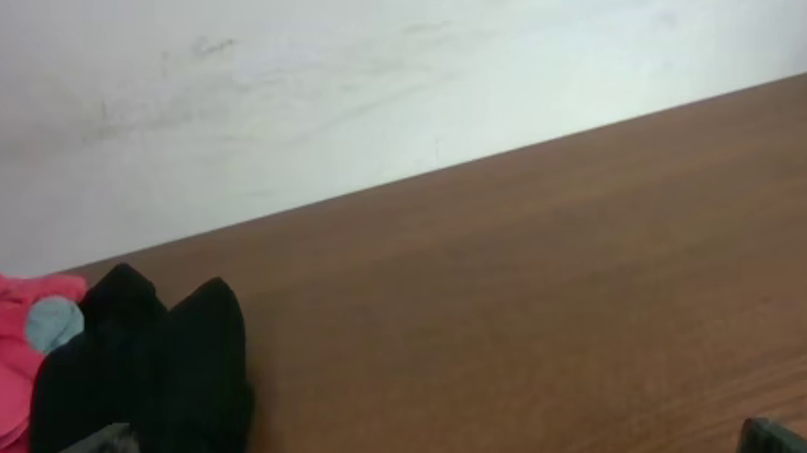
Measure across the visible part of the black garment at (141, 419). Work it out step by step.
Real span ~ 12.3 cm
Endpoints: (31, 406), (247, 433)
Span in the image = sqrt((247 - 31)**2 + (433 - 406)**2) = 218 px
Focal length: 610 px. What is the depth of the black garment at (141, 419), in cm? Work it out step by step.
Depth = focal length * real span / span in the image = 610 * 12.3 / 218 = 34.4 cm
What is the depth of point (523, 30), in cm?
60.2
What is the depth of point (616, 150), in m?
0.59
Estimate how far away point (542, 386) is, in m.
0.34
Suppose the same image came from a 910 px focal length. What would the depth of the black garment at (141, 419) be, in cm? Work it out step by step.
Depth = focal length * real span / span in the image = 910 * 12.3 / 218 = 51.3 cm
